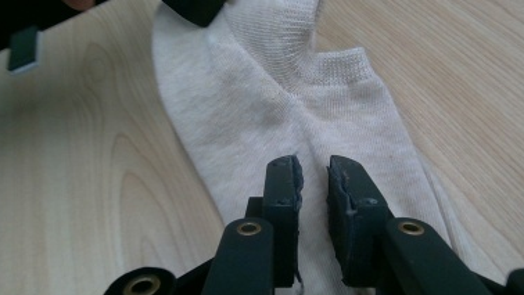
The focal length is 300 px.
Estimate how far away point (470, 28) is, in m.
0.160
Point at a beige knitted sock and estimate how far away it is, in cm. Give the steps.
Position in the image: (266, 100)
Endpoints: (213, 197), (393, 106)
Apparent span = √((393 − 213)² + (197 − 106)²) = 202 px
Actual span ≈ 8.6 cm
Depth = focal length × actual span ÷ apparent span = 300 × 8.6 ÷ 202 = 12.8 cm
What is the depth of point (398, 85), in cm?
15.1
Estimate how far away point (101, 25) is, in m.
0.226
